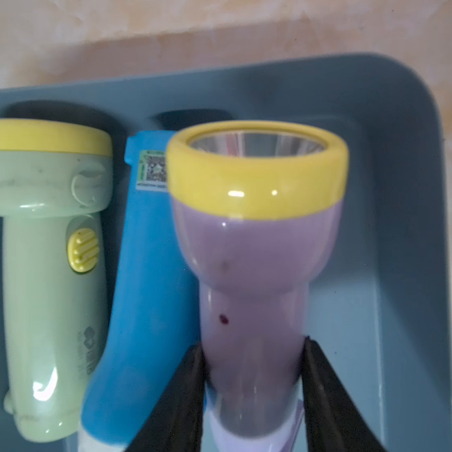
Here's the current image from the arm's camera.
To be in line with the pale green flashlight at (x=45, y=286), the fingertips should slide 8.3 cm left.
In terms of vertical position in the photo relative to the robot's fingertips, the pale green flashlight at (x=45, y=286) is further up.
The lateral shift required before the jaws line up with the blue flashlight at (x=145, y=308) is 4.0 cm left.
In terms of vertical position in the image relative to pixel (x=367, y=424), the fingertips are further up.
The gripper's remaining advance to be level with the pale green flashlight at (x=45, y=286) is 1.8 cm.
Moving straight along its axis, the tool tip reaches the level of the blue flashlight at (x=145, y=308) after 0.8 cm.
